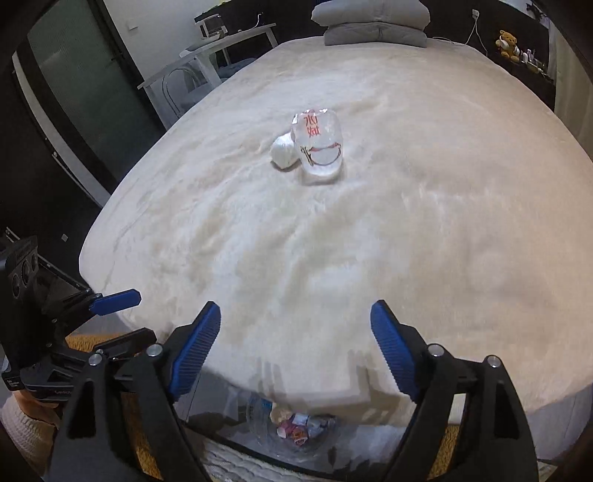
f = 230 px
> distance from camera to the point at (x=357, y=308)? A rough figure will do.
About 8 inches.
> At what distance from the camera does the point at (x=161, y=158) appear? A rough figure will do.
I'd say 19 inches.
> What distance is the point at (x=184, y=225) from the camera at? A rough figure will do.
Close to 12 inches.
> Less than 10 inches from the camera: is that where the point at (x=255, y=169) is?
No
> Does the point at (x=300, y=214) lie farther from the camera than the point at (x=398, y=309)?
Yes
